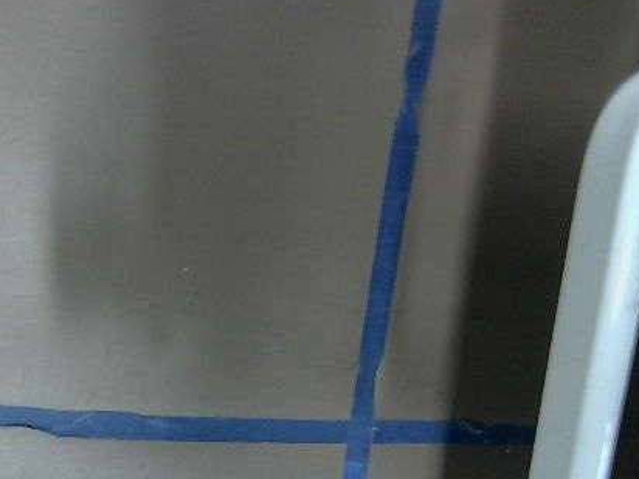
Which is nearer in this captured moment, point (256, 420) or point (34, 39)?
point (34, 39)

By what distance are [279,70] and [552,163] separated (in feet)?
0.376

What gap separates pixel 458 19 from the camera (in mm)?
269

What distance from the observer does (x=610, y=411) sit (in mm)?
153

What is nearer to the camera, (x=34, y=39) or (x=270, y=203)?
(x=34, y=39)

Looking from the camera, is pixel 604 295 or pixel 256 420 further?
pixel 256 420

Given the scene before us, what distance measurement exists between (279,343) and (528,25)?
0.151m

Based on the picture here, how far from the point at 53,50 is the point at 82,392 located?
0.394ft

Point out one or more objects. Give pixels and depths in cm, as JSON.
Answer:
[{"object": "metal handle", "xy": [591, 375], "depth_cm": 15.3}]

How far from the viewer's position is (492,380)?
0.982 ft

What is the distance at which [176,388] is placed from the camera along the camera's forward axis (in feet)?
0.867

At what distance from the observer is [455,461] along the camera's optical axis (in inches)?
11.86

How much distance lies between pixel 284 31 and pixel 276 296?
0.312 ft

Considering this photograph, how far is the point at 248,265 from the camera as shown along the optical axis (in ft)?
0.866

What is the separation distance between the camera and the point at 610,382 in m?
0.153

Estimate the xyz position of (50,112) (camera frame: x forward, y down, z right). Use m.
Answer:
(0.238, -0.042, -0.090)

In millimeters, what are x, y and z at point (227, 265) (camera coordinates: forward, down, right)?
(262, 10, -34)

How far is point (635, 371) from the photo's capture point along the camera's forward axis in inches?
8.24
